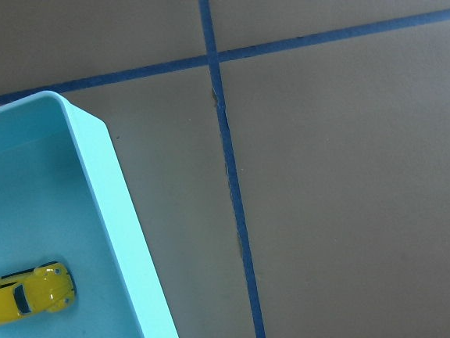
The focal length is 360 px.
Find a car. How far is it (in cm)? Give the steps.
Pixel: (27, 294)
Edge pixels: (19, 273), (29, 314)
Size in pixels = sqrt((29 - 19)**2 + (314 - 273)**2) = 42 px
Real size ~ 4.3 cm
Distance from the camera = focal length * real size / size in pixels = 360 * 4.3 / 42 = 36.9 cm
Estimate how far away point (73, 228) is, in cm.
37.5
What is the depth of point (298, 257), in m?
0.375
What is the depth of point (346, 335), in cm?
38.1
